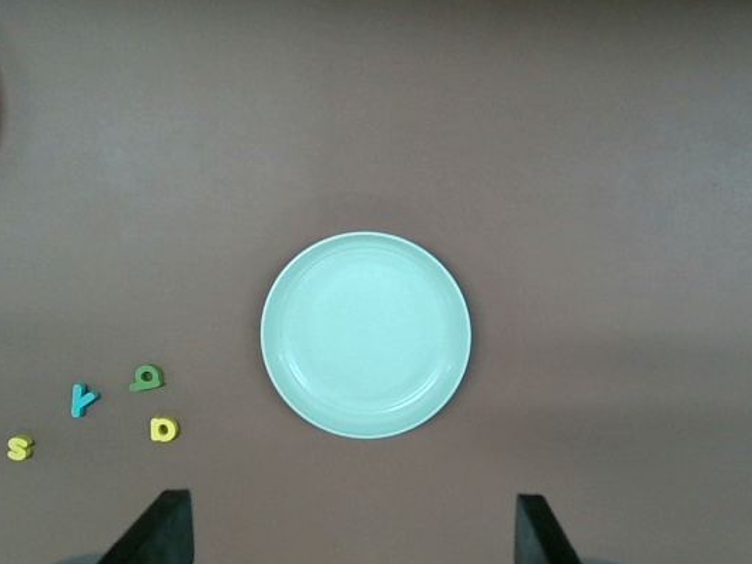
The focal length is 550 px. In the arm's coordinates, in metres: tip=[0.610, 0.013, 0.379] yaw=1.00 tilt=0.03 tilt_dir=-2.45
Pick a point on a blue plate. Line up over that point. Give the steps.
Blue plate: at (365, 316)
Where the gripper would land: (391, 325)
Error right in the image ≈ -0.026 m
Error up in the image ≈ 0.008 m
Image right, in the arm's axes = (cos(yaw), sin(yaw)) = (cos(1.00), sin(1.00)) = (0.540, 0.841)
Image up, in the arm's axes = (-sin(yaw), cos(yaw)) = (-0.841, 0.540)
Move = error right × image right + error up × image up = -0.026 × (0.540, 0.841) + 0.008 × (-0.841, 0.540) = (-0.021, -0.018) m
Goal = tip + move = (0.610, 0.013) + (-0.021, -0.018) = (0.589, -0.005) m
Distance to move = √((-0.021)² + (-0.018)²) = 0.028 m
Lined up to begin with (within 0.02 m)? 0.028 ≥ 0.02, so no
